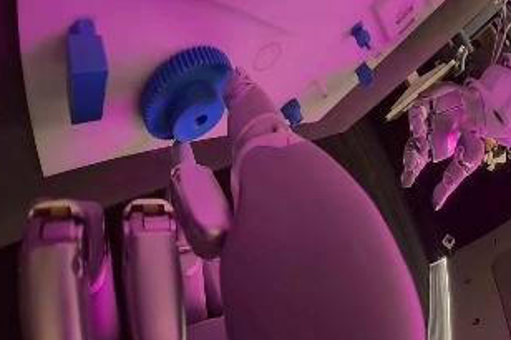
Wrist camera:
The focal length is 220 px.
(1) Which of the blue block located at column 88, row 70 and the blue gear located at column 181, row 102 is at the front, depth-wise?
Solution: blue block
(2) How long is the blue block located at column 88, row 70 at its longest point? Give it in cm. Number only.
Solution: 3.3
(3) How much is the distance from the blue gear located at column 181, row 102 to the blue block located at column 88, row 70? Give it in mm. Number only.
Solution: 63
